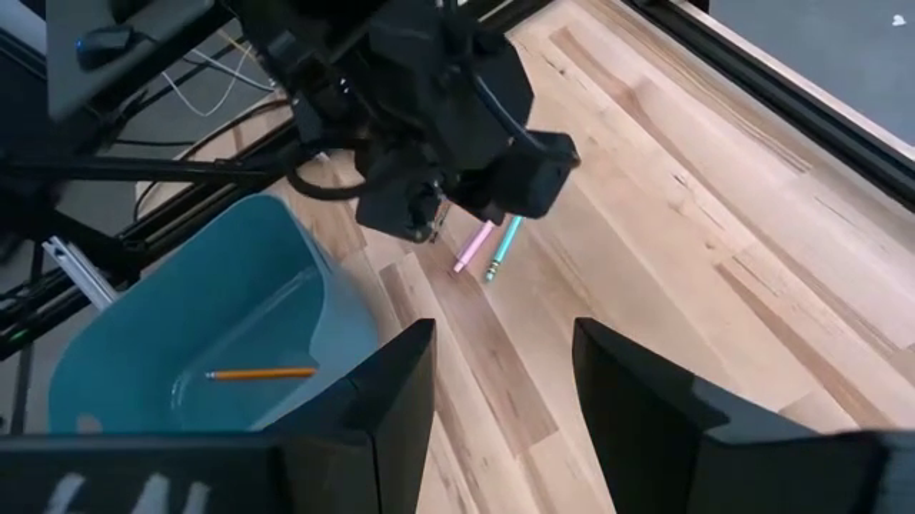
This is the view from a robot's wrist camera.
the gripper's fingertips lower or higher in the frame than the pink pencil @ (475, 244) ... lower
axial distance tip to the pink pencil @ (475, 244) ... 353 millimeters
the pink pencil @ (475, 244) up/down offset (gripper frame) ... 99 millimeters down
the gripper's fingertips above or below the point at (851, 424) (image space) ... above
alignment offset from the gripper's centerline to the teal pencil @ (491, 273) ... 14 millimeters to the right, 119 millimeters down
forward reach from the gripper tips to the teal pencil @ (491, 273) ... 325 millimeters
